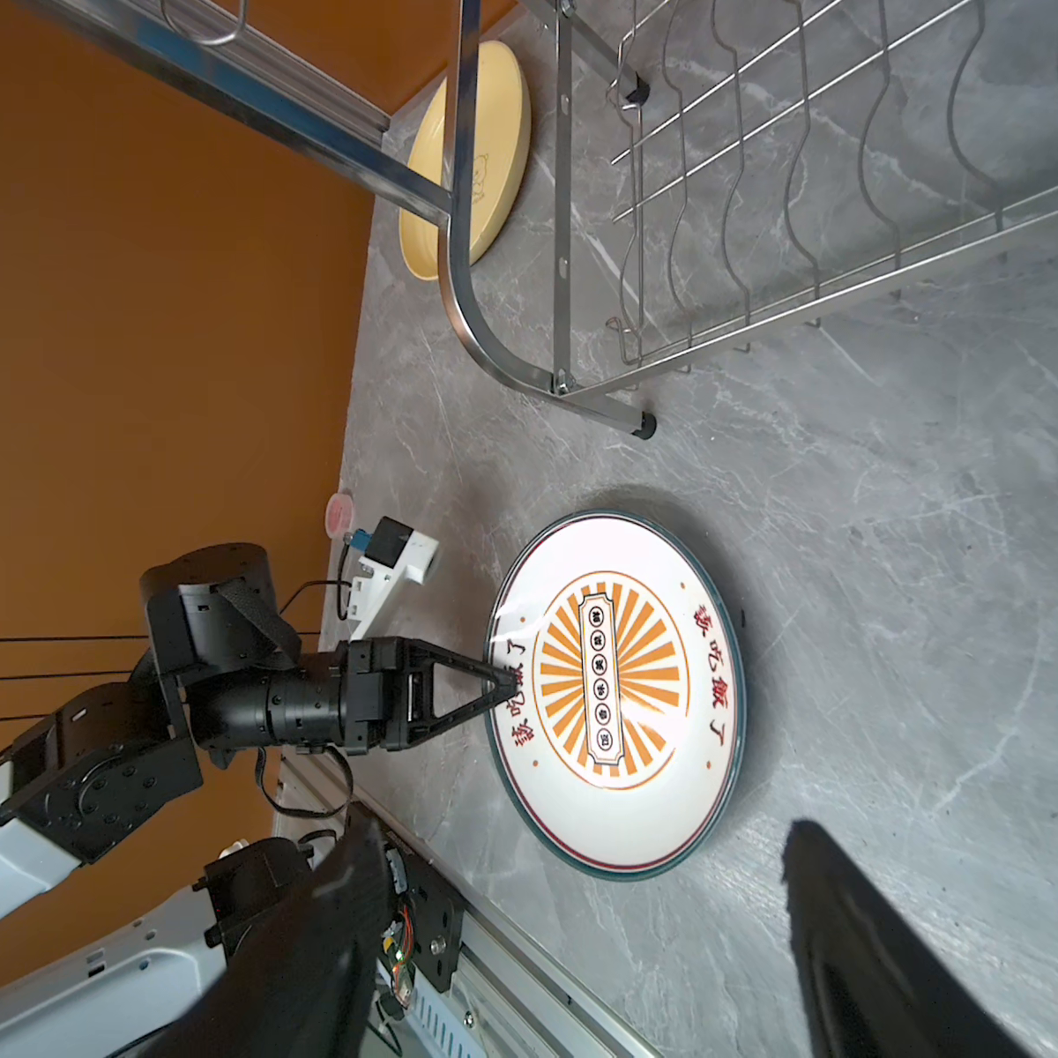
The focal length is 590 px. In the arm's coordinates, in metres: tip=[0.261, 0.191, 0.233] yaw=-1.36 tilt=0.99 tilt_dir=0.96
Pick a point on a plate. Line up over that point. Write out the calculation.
Plate: at (617, 686)
Where the gripper would land: (958, 717)
Gap right in the image ≈ -0.184 m
Gap up in the image ≈ 0.004 m
Image right, in the arm's axes = (cos(yaw), sin(yaw)) = (cos(-1.36), sin(-1.36)) = (0.209, -0.978)
Image up, in the arm's axes = (-sin(yaw), cos(yaw)) = (0.978, 0.209)
Move = gap right * image right + gap up * image up = -0.184 * (0.209, -0.978) + 0.004 * (0.978, 0.209) = (-0.035, 0.181) m
New position = tip + move = (0.261, 0.191) + (-0.035, 0.181) = (0.226, 0.372) m
Length of the move = sqrt((-0.035)^2 + 0.181^2) = 0.184 m
Already lined up (within 0.02 m)? 0.184 >= 0.02, so no
